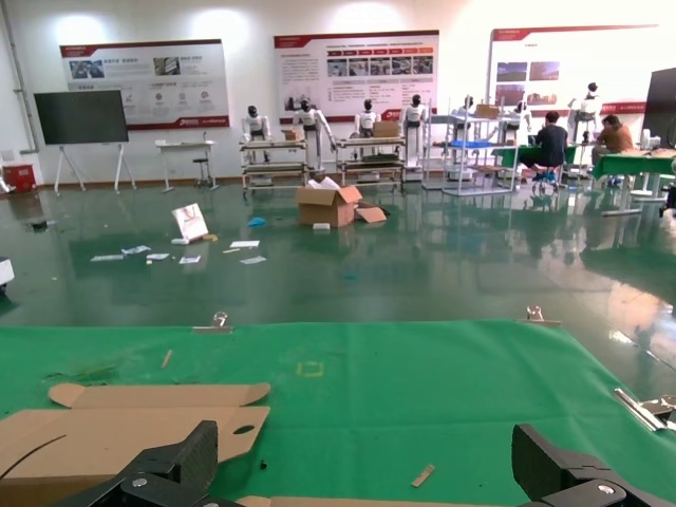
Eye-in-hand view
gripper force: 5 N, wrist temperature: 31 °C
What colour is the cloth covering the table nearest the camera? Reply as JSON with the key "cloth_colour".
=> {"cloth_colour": "green"}
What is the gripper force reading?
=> The gripper force reading is 5 N.
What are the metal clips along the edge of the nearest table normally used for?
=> They are normally used to hold sheets of material, such as paper or cloth, in place.
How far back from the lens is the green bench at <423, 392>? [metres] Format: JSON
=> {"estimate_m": 0.57}
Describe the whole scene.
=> A large room with a shiny floor has several humanoid robots standing near racks and posters along the back wall, and two people sitting at the right. Papers and an open cardboard box lie on the floor. In the foreground, cardboard rests on a covered table between two black gripper parts.
